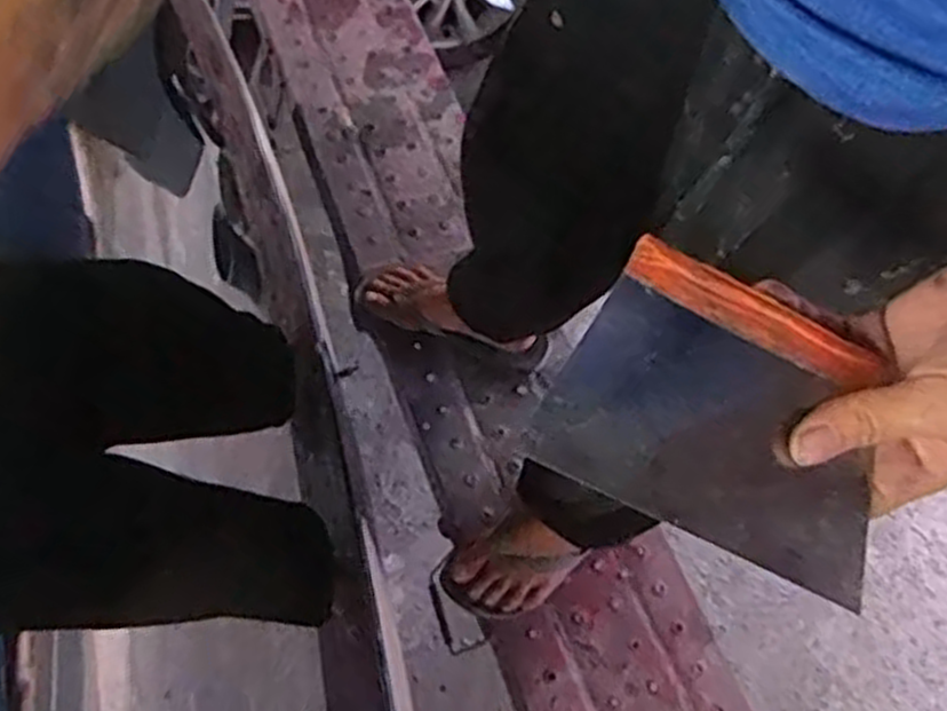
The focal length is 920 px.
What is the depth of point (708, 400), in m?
0.351
